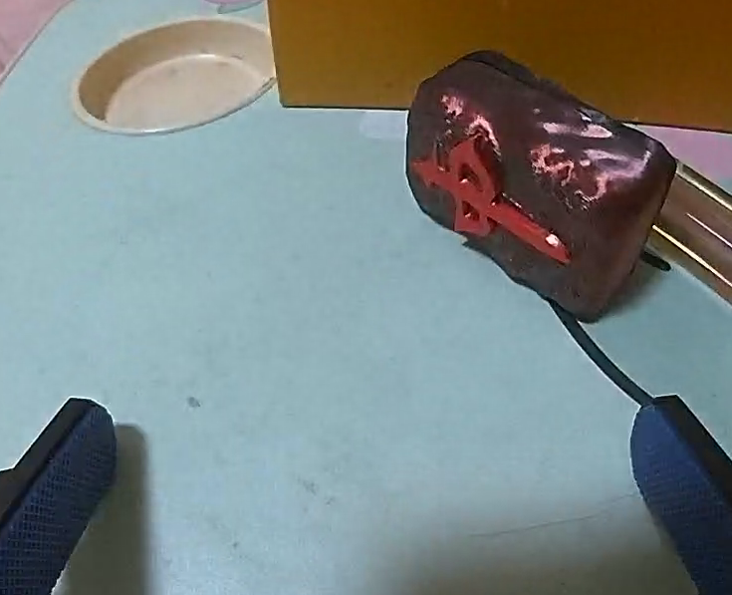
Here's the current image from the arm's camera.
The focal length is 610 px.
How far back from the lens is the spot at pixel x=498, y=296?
It's about 135mm away.
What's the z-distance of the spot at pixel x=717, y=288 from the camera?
It's roughly 129mm from the lens.
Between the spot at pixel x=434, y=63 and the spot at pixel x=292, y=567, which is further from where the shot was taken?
The spot at pixel x=434, y=63, it's more distant.
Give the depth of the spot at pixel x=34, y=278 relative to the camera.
Close to 141mm.
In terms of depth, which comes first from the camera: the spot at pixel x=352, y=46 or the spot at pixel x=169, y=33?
I'd say the spot at pixel x=352, y=46.
